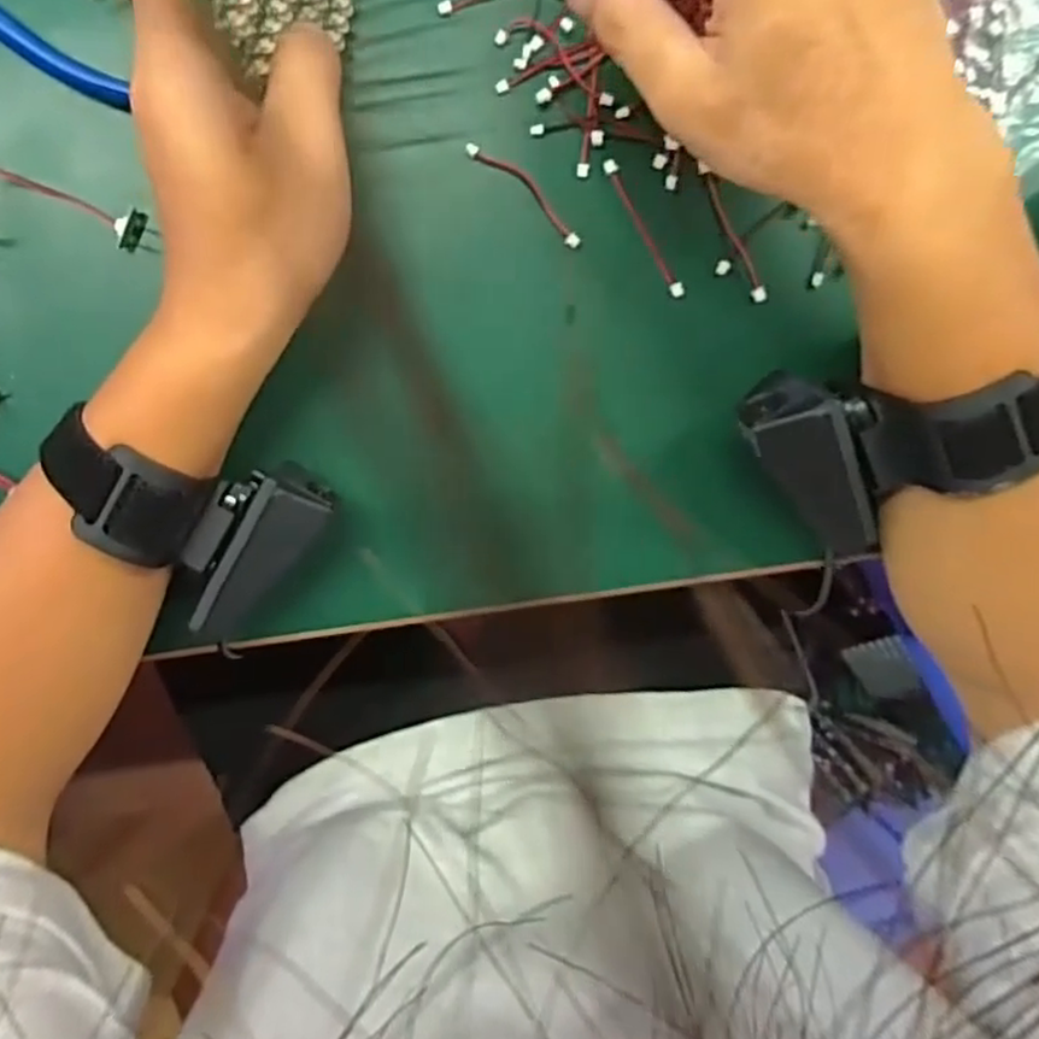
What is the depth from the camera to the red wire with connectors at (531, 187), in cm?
31.6
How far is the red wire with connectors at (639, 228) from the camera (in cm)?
31.6
